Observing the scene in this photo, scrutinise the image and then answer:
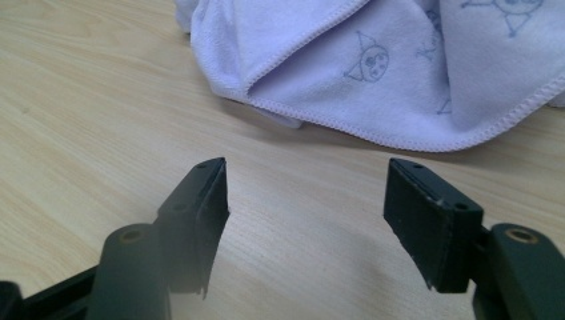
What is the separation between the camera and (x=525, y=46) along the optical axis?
125mm

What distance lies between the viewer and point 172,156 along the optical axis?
17.6 centimetres

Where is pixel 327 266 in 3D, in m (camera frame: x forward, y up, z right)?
(0.132, -0.048, 0.021)

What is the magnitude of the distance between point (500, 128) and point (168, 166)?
0.580 ft

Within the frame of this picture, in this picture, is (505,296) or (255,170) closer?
(505,296)

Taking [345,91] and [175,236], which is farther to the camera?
[345,91]

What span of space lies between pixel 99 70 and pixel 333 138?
0.197m

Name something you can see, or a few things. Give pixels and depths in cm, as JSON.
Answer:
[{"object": "cloth", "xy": [372, 74], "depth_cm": 15.9}]

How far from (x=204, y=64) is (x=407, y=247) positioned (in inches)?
6.07

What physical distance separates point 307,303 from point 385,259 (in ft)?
0.134

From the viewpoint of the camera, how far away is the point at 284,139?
0.175 metres

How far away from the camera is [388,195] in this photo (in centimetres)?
9.8

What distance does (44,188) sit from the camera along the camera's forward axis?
0.568ft

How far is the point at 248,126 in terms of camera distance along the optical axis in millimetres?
183

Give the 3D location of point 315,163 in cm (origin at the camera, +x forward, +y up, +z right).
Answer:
(16.3, -0.1, 1.9)

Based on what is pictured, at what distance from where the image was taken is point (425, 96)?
0.514ft

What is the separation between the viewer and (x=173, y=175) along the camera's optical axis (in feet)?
0.552

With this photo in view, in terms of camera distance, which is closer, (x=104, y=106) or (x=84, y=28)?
(x=104, y=106)
